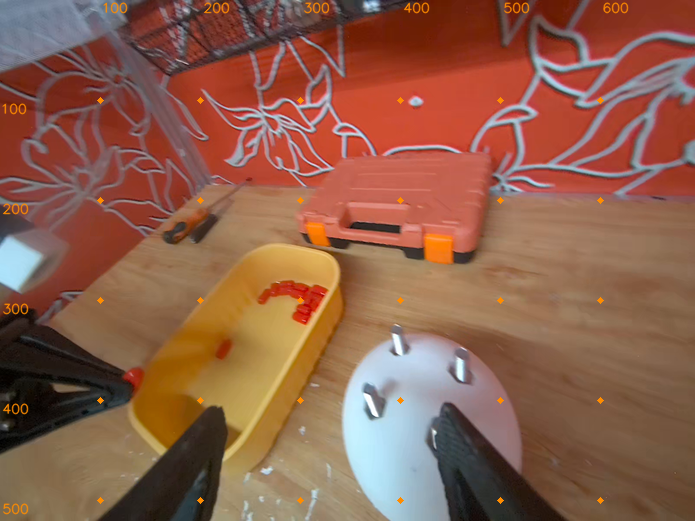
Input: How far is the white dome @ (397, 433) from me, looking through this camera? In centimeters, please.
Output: ~17 centimetres
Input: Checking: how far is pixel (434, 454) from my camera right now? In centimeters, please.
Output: ~16 centimetres
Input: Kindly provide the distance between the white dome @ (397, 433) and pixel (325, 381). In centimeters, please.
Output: ~17 centimetres
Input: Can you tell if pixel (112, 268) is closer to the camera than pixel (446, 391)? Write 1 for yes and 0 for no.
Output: 0
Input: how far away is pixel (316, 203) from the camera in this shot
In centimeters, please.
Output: ~48 centimetres
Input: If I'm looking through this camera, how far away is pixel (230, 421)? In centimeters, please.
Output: ~32 centimetres
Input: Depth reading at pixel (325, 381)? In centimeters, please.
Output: ~33 centimetres
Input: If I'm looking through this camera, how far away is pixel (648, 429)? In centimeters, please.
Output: ~24 centimetres
